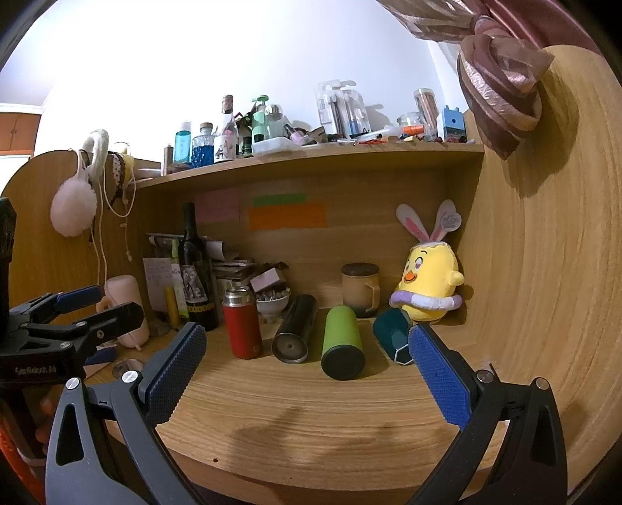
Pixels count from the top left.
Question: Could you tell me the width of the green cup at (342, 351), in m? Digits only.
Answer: 0.06

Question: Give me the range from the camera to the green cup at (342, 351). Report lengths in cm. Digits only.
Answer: 33

